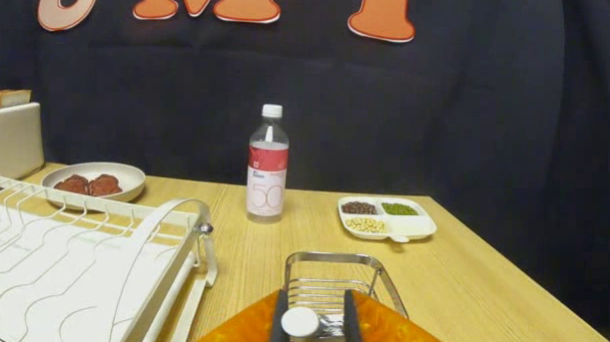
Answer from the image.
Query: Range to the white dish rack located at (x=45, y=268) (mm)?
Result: About 258mm.
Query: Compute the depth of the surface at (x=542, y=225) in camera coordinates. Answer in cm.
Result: About 68.5cm.
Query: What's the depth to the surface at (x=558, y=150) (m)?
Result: About 0.652m.
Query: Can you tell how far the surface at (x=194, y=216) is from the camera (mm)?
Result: About 324mm.
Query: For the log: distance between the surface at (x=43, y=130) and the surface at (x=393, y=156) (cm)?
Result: About 91.2cm.
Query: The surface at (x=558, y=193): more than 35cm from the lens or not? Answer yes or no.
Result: Yes.
